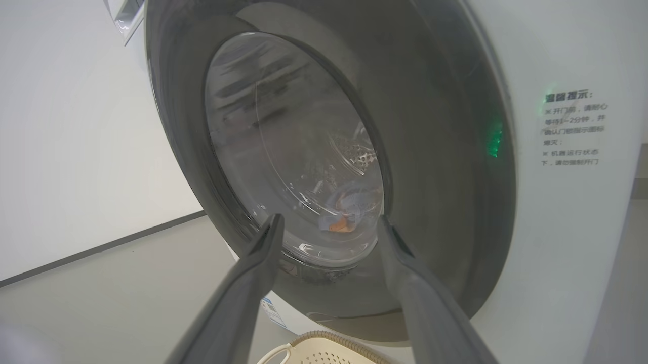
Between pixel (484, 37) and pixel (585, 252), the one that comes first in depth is pixel (484, 37).
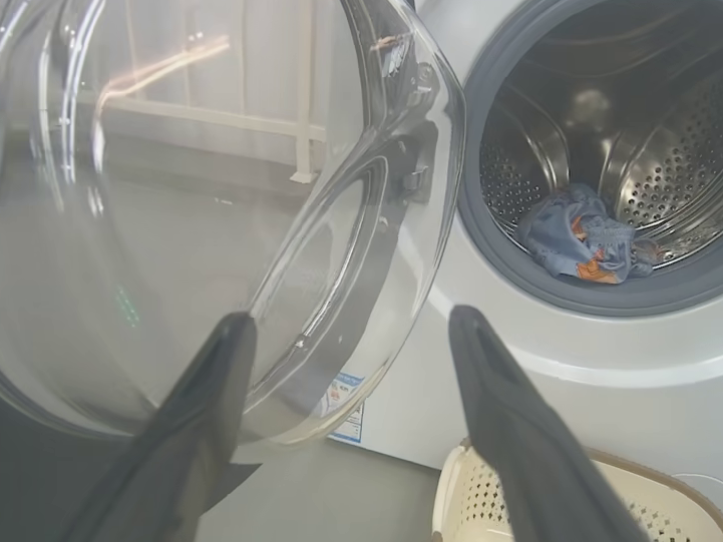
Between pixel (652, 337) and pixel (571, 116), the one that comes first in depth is pixel (652, 337).
